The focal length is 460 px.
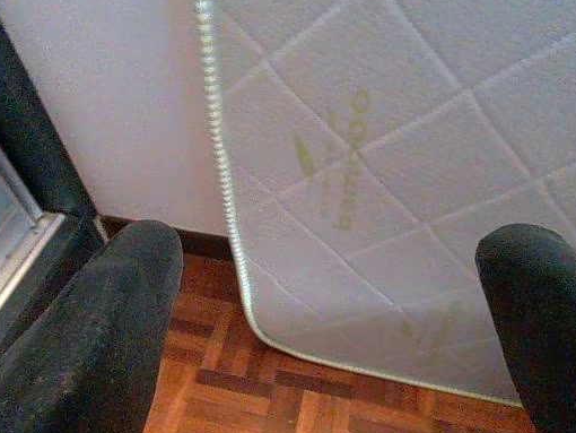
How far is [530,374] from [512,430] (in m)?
0.643

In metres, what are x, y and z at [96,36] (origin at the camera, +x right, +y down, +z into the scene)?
(-0.202, -0.190, 0.492)

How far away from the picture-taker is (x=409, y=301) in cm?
48.3

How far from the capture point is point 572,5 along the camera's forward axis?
0.828ft

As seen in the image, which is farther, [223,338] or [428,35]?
[223,338]

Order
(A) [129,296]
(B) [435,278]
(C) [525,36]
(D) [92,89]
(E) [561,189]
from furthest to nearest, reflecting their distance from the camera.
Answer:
(D) [92,89]
(B) [435,278]
(E) [561,189]
(C) [525,36]
(A) [129,296]

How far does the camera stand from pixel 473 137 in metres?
0.323

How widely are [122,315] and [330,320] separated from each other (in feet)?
1.674

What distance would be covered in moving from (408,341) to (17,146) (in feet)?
1.876

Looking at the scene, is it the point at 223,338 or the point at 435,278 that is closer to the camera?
the point at 435,278

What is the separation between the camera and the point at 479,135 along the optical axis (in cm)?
32.2

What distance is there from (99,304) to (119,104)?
0.544 m

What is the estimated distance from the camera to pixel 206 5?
11.89 inches

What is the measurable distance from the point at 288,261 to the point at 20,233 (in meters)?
0.465

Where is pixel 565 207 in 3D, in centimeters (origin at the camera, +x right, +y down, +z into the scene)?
(21.4, -0.7, 35.0)

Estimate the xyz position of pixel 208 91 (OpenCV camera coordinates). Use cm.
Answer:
(-6.0, -9.4, 34.8)

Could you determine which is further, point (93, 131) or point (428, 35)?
point (93, 131)

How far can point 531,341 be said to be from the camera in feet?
0.260

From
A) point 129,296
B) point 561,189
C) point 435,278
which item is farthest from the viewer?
point 435,278

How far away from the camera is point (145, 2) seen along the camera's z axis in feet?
1.460

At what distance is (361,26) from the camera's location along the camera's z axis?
0.942 ft

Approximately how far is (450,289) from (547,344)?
1.309 ft

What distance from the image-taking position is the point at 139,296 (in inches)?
3.01
